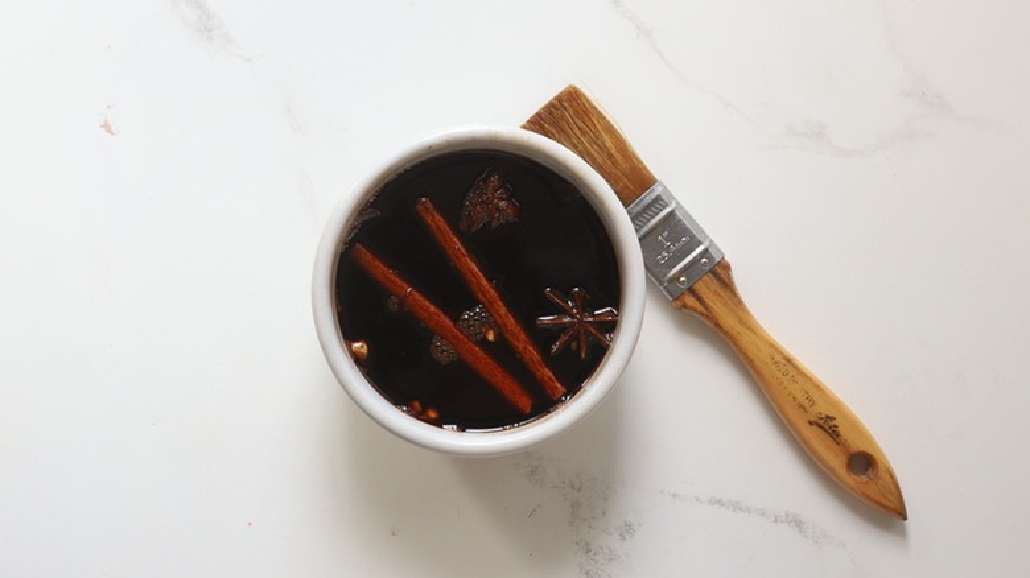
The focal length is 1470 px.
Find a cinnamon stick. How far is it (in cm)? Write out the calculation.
Pixel: (489, 296)
Edges: (420, 201), (560, 396)
Size in the image = sqrt((560 - 420)^2 + (396 - 201)^2) = 240 px
Physical size ≈ 8.5 cm
Depth = focal length * physical size / size in the image = 1470 * 8.5 / 240 = 52.1 cm
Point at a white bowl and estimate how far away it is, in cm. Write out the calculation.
Pixel: (563, 409)
Edges: (349, 393), (613, 193)
Size in the image = sqrt((613 - 349)^2 + (393 - 193)^2) = 331 px
Physical size ≈ 11.3 cm
Depth = focal length * physical size / size in the image = 1470 * 11.3 / 331 = 50.2 cm
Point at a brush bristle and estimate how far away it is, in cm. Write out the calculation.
Pixel: (593, 141)
Edges: (548, 102), (646, 189)
Size in the image = sqrt((646 - 548)^2 + (189 - 102)^2) = 131 px
Physical size ≈ 4.8 cm
Depth = focal length * physical size / size in the image = 1470 * 4.8 / 131 = 53.9 cm
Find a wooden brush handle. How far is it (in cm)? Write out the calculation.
Pixel: (733, 320)
Edges: (555, 98), (903, 517)
Size in the image = sqrt((903 - 555)^2 + (517 - 98)^2) = 545 px
Physical size ≈ 20.3 cm
Depth = focal length * physical size / size in the image = 1470 * 20.3 / 545 = 54.8 cm
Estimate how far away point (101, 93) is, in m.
0.556
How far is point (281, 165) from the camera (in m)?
0.555
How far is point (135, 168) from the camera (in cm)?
55.6
